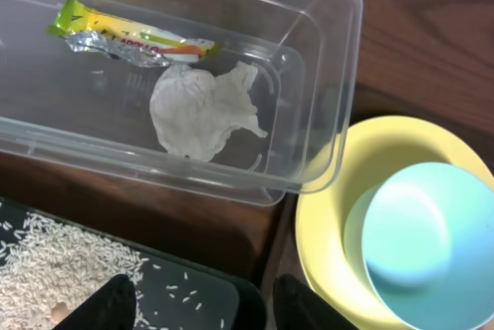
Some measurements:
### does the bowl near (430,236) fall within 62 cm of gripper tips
yes

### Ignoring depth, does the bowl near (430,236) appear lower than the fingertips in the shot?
no

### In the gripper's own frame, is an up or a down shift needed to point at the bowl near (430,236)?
down

